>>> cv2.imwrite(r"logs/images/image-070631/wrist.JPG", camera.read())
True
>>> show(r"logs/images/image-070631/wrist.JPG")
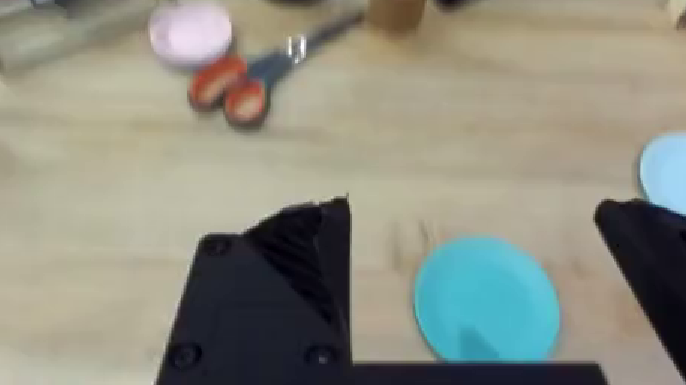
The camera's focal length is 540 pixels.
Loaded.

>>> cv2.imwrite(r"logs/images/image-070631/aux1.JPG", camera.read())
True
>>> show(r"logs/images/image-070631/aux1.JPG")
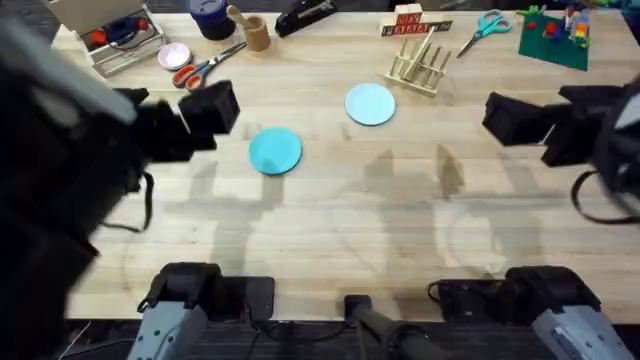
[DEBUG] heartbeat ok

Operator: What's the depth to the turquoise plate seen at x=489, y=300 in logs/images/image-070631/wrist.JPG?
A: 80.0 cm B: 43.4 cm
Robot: B
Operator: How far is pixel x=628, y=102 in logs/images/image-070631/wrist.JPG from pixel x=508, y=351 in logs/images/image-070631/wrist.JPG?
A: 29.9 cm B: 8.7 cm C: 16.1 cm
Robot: A
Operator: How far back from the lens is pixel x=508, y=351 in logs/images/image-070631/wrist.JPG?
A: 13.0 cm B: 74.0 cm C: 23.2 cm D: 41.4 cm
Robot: D
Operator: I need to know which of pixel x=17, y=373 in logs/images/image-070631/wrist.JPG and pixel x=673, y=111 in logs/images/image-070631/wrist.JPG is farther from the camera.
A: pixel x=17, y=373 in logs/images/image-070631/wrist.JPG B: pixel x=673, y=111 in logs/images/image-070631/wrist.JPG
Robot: B
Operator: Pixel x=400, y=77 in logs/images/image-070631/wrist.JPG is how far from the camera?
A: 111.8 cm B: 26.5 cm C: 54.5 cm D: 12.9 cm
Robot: C
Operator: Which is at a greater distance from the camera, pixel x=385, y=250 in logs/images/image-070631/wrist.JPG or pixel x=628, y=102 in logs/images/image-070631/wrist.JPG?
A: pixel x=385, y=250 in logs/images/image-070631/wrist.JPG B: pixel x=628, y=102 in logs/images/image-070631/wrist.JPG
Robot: B
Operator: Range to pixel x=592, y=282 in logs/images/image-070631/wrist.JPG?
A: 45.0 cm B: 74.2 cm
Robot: A
